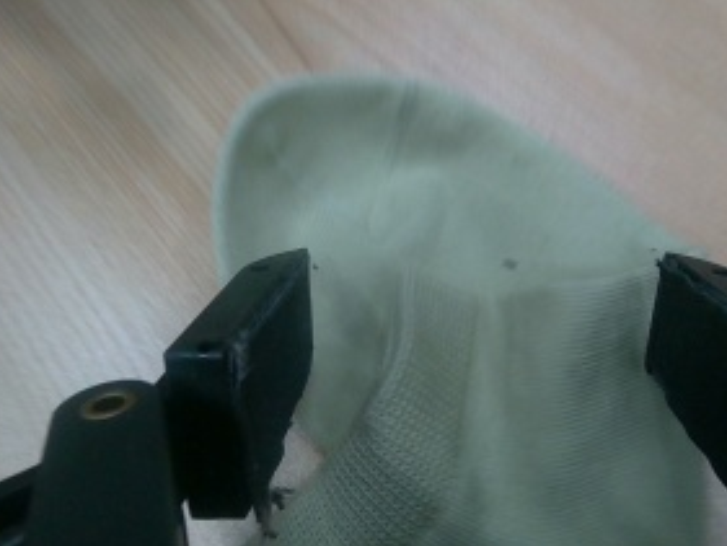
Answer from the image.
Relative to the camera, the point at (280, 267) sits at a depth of 0.09 metres.
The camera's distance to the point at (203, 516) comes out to 0.07 metres.
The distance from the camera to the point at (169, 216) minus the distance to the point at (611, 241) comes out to 0.03 metres.
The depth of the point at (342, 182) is 0.11 metres.
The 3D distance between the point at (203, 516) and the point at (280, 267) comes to 0.04 metres.
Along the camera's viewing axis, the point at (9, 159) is 0.14 metres out.
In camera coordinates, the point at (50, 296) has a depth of 0.13 metres.
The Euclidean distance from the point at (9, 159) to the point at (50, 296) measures 0.04 metres.
